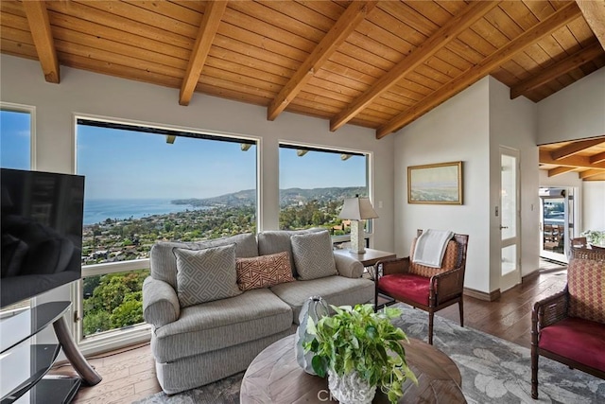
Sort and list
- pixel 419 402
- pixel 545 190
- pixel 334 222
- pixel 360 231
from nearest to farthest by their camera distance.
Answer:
pixel 419 402 → pixel 360 231 → pixel 334 222 → pixel 545 190

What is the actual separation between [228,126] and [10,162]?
184 centimetres

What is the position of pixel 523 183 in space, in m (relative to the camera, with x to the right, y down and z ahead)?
(3.44, -0.29, 4.30)

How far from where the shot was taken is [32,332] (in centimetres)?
158

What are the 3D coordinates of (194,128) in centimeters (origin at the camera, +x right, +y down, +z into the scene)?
(-116, -79, 296)

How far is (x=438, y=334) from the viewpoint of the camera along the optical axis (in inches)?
106

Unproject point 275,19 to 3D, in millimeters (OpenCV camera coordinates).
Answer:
(-225, -1525, 2307)

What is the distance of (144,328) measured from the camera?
2713 mm

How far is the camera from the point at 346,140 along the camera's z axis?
165 inches

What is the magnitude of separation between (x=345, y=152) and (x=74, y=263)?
11.5 ft

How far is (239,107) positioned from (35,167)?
1930 mm

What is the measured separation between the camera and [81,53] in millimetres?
2248

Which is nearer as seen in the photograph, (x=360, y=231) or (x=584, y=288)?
(x=584, y=288)

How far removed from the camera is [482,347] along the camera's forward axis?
246 cm

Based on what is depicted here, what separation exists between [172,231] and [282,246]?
1178mm

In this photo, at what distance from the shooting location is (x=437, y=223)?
4137mm

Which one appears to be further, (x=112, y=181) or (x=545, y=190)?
(x=545, y=190)

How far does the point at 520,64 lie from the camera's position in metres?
3.52

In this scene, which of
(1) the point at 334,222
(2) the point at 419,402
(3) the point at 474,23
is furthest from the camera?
(1) the point at 334,222

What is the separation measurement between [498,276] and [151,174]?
4475 mm

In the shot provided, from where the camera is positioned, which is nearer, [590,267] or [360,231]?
[590,267]

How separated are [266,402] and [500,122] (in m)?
4.30

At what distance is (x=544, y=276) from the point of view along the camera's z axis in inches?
179
